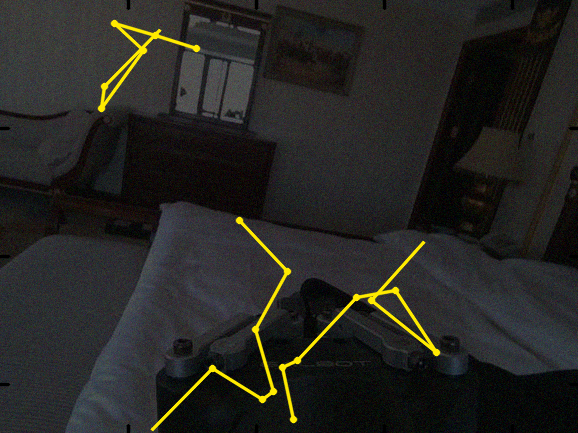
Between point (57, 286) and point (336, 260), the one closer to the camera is point (57, 286).
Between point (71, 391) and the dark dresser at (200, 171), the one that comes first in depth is point (71, 391).
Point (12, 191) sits 328 centimetres from the camera.
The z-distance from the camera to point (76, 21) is 319 centimetres.
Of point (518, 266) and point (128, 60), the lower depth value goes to point (518, 266).
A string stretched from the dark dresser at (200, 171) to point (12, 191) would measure 162 centimetres.
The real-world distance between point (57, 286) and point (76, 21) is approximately 283 centimetres.
